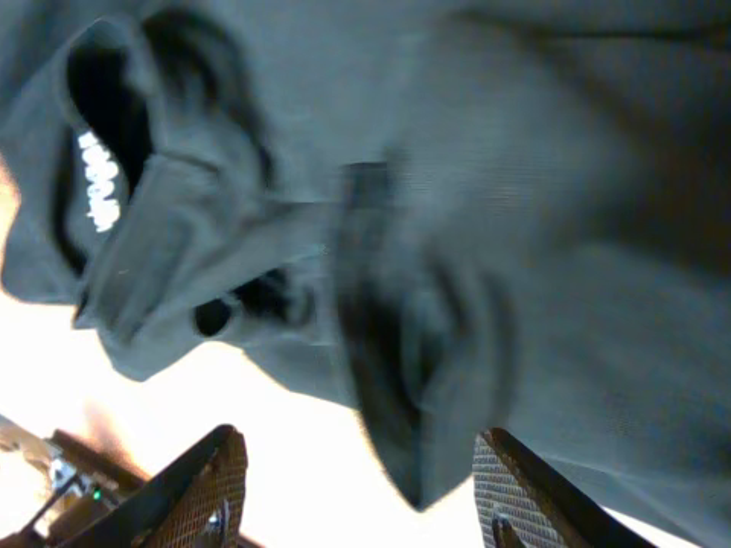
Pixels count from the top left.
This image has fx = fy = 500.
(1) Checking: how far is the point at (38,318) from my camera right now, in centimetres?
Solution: 46.4 cm.
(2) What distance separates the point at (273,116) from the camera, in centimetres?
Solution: Roughly 17.3 cm.
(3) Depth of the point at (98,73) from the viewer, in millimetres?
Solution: Approximately 174 mm.
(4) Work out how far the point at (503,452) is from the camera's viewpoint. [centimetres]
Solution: The camera is 8.0 cm from the point at (503,452).
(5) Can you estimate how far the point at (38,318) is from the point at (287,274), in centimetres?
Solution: Approximately 37.4 cm.
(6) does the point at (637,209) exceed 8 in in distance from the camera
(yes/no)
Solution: No
